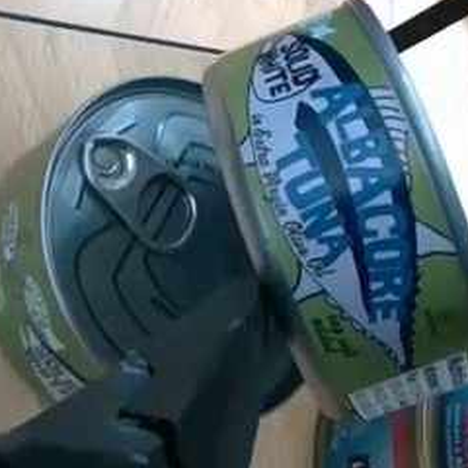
Question: Let me know the length of the green-labelled tuna tin at (x=353, y=227). Tell me briefly.
Answer: Looks like 6.5 centimeters.

Question: Any idea how wide the green-labelled tuna tin at (x=353, y=227) is? Tell me briefly.
Answer: About 3.3 centimeters across.

